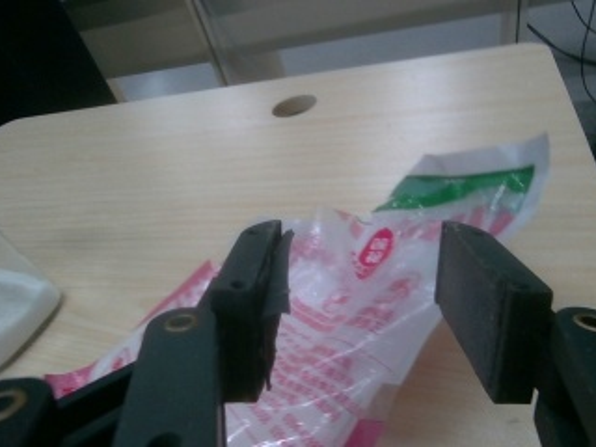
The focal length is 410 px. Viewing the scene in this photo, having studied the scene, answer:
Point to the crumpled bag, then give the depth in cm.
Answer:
[339,298], 18.0 cm

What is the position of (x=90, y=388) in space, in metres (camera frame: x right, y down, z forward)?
(-0.032, 0.026, 0.065)

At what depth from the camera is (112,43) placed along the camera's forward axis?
1.853 meters

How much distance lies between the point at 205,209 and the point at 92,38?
6.348 ft

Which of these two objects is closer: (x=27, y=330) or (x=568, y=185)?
(x=568, y=185)

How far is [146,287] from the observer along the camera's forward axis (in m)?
0.277

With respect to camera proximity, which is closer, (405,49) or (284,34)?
(284,34)

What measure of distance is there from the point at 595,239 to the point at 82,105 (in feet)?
4.593

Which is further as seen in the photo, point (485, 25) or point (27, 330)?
point (485, 25)

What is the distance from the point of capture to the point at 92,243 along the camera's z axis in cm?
33.7

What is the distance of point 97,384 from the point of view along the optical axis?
2.58 inches

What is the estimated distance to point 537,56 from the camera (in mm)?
376

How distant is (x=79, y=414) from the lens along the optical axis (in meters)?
0.063

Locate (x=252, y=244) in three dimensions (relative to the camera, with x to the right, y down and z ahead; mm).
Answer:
(-10, 5, 89)

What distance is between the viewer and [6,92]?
1.073 meters

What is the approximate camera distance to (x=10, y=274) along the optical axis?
257mm

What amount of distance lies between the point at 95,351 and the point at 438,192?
0.215 meters

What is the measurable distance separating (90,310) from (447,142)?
0.928 feet
